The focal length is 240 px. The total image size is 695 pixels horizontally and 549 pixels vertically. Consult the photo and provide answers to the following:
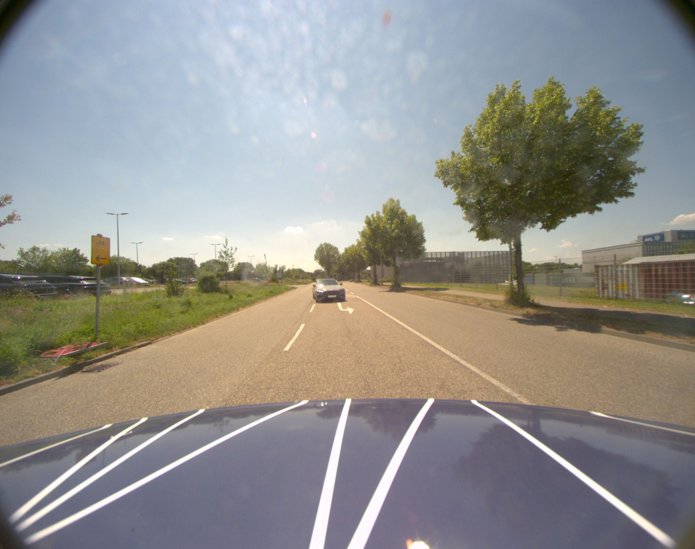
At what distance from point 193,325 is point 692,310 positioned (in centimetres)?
1742

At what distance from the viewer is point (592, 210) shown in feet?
22.9

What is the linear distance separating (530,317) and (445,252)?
2370 inches

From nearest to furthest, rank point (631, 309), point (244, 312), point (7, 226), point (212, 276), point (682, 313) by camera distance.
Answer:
point (7, 226), point (682, 313), point (631, 309), point (244, 312), point (212, 276)

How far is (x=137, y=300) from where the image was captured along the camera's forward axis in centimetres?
1268

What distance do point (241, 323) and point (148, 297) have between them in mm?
7900

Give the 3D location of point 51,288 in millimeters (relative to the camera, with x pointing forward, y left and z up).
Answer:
(10738, 13083, -474)

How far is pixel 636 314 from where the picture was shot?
27.3 ft

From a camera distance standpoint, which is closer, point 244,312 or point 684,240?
point 244,312

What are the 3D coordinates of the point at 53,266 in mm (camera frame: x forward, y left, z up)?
(53228, 64359, 2276)

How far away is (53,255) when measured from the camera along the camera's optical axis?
179ft

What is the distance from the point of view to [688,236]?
225ft

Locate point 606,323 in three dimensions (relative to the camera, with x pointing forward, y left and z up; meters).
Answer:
(6.57, -6.93, -1.24)

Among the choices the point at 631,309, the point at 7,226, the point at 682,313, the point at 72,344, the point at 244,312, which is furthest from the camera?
the point at 244,312

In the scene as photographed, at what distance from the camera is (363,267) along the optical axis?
5256 centimetres

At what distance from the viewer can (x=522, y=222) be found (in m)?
9.76

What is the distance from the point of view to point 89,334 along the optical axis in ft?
19.8

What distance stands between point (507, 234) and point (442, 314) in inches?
164

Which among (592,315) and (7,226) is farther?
(592,315)

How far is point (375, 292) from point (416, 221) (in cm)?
793

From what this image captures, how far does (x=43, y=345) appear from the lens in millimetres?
4910

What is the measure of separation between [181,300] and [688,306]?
21995 mm

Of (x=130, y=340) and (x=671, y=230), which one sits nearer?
(x=130, y=340)
